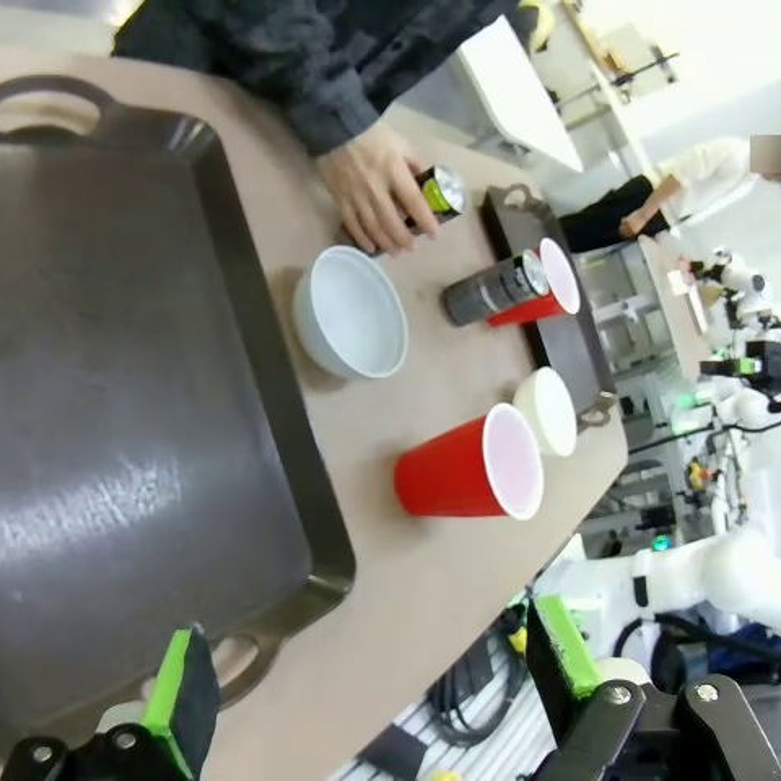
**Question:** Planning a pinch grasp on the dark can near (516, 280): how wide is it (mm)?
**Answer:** 49

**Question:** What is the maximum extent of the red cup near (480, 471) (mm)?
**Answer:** 130

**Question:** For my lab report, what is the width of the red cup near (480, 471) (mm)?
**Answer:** 81

